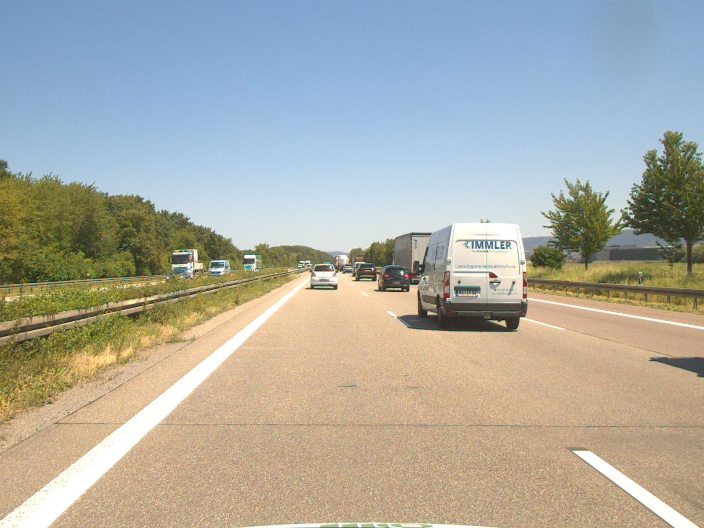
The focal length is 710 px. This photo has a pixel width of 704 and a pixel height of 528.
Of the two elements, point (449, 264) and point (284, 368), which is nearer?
point (284, 368)

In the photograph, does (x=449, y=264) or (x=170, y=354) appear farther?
(x=449, y=264)

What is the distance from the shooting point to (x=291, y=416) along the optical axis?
6.98m

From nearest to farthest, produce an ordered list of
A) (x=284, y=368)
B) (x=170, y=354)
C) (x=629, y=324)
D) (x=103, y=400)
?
1. (x=103, y=400)
2. (x=284, y=368)
3. (x=170, y=354)
4. (x=629, y=324)

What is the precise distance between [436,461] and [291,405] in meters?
2.45

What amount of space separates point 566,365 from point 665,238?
33730 millimetres

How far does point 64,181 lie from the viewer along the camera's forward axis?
250 feet

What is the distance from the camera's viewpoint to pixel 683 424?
6825 mm

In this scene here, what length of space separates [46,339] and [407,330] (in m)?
8.10

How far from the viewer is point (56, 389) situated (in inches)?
331

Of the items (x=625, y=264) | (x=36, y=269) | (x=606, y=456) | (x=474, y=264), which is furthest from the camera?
(x=36, y=269)

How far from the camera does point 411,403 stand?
7.72 meters

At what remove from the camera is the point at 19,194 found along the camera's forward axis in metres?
64.6

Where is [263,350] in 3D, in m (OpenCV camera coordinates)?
(-1.51, 1.41, 12.10)

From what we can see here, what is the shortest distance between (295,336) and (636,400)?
7811 millimetres

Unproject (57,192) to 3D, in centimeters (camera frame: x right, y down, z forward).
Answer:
(-3101, -724, 7427)

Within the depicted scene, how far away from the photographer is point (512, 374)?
32.3ft

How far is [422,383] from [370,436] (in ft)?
9.36

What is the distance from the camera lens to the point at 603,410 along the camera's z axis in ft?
24.4

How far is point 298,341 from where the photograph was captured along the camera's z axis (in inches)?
536

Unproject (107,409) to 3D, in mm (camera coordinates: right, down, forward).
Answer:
(-2485, 1412, 7180)

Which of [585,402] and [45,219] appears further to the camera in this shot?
[45,219]

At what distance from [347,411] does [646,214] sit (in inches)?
1422
